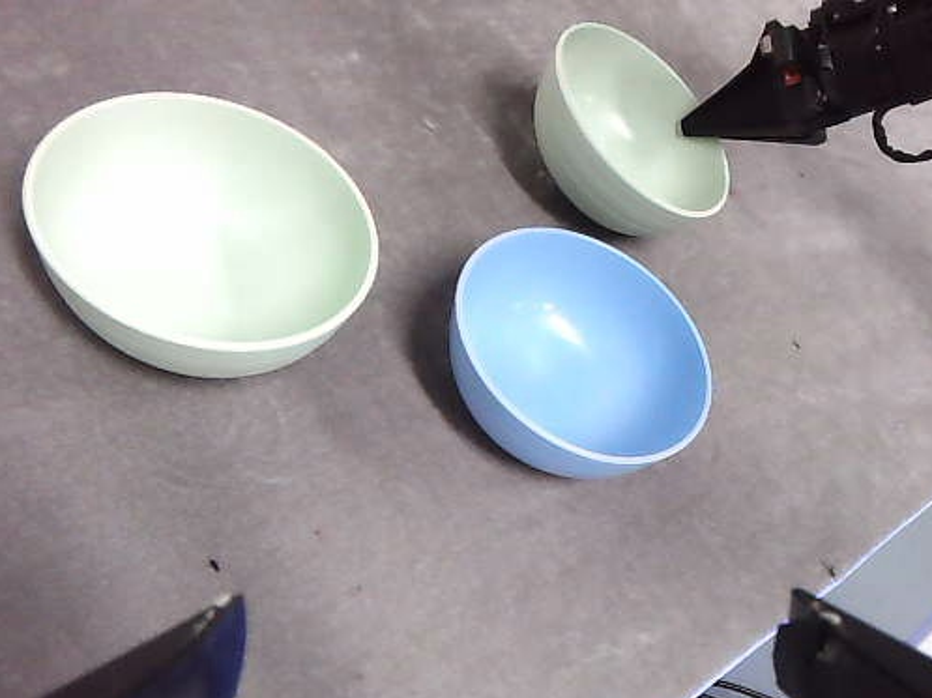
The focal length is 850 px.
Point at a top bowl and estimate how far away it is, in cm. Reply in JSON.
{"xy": [199, 232], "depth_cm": 40.1}
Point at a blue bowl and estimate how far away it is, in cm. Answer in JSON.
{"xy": [579, 356], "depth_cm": 46.1}
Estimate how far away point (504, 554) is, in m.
0.394
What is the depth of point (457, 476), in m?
0.406
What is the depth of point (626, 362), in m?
0.458
